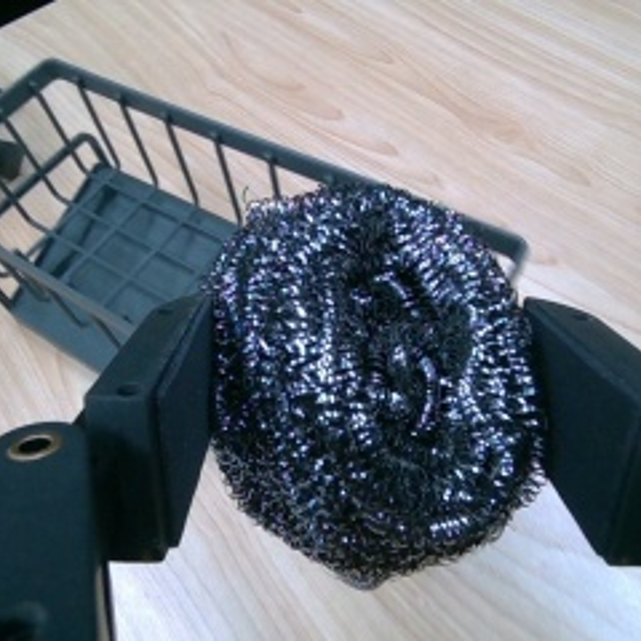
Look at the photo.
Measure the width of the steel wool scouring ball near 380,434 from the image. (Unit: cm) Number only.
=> 4.9
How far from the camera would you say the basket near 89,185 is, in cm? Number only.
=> 31.1
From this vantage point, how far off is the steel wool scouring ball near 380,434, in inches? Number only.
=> 3.3
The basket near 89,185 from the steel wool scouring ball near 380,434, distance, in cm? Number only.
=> 27.8
